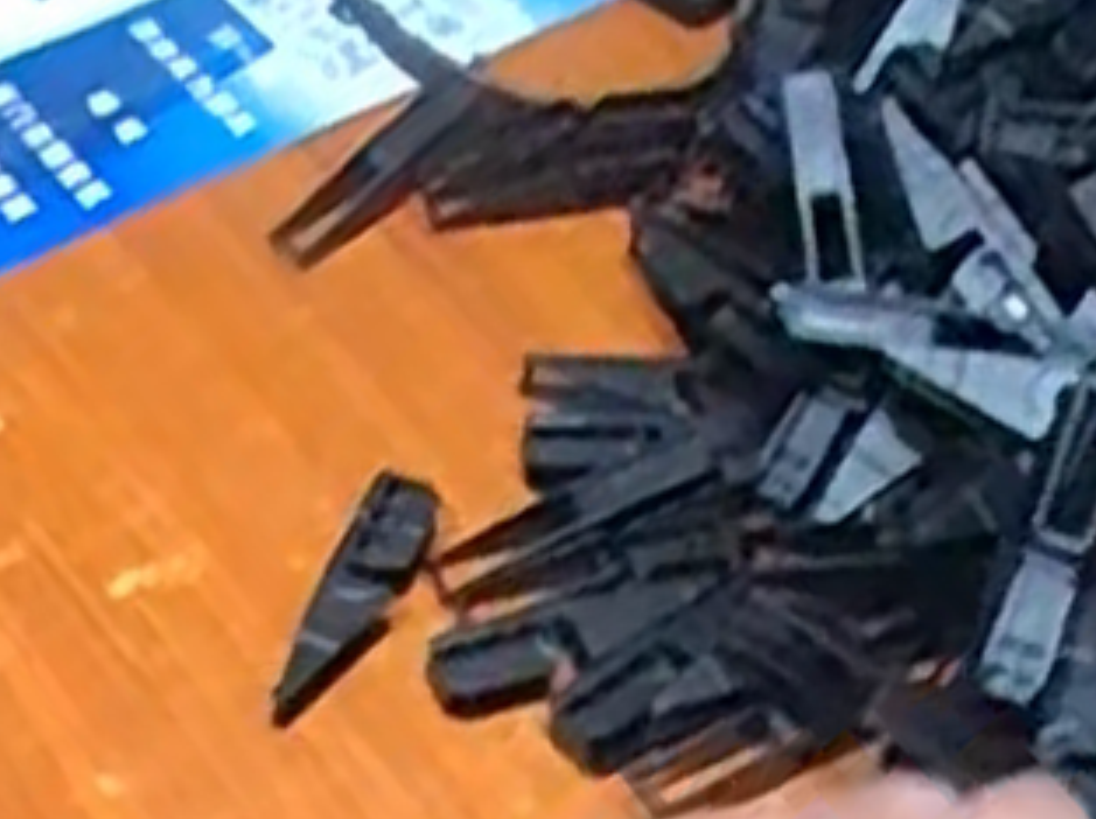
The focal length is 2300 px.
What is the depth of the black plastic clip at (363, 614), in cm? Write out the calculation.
Edges: (413, 477), (281, 728)
Actual size: about 6.0 cm
Size in the image = sqrt((413 - 281)^2 + (728 - 477)^2) = 284 px
Depth = focal length * actual size / size in the image = 2300 * 6.0 / 284 = 48.6 cm
